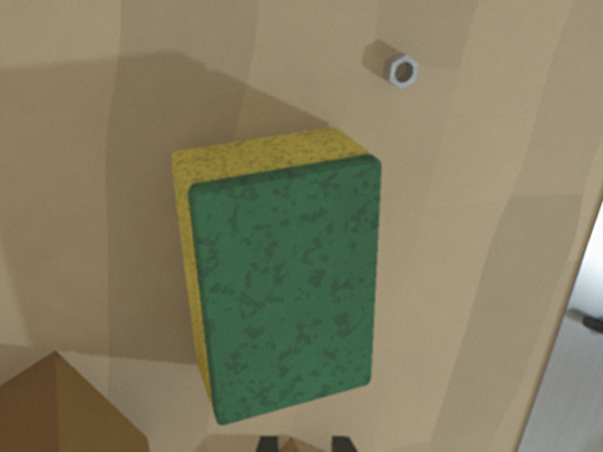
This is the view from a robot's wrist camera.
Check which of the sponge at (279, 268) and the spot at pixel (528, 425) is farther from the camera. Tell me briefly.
The spot at pixel (528, 425), it's more distant.
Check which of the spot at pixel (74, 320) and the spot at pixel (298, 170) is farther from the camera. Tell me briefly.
The spot at pixel (74, 320), it's more distant.
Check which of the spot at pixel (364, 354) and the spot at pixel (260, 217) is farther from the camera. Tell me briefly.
The spot at pixel (364, 354), it's more distant.
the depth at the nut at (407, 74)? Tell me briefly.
Approximately 20 cm.
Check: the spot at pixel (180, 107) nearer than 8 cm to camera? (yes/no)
No
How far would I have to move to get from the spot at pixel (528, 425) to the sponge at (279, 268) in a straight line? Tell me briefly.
~21 cm
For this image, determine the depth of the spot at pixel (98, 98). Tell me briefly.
Approximately 17 cm.
